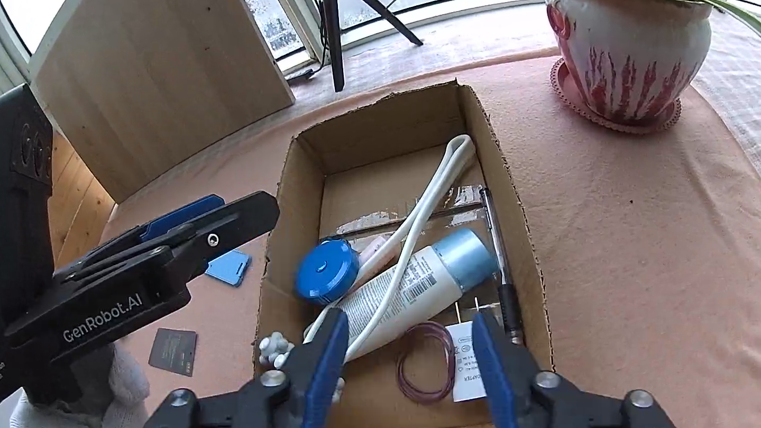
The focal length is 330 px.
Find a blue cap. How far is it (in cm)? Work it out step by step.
Pixel: (461, 250)
Opposite edges: (451, 233), (482, 281)
Apparent size = √((482 − 451)² + (281 − 233)²) = 57 px
Physical size ≈ 3.9 cm
Depth = focal length × physical size / apparent size = 330 × 3.9 / 57 = 22.6 cm
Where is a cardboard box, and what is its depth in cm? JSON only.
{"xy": [355, 174], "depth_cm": 31.8}
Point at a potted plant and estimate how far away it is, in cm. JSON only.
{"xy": [629, 14], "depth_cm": 15.2}
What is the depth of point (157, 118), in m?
0.431
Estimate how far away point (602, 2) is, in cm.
15.9
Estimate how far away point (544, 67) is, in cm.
33.6
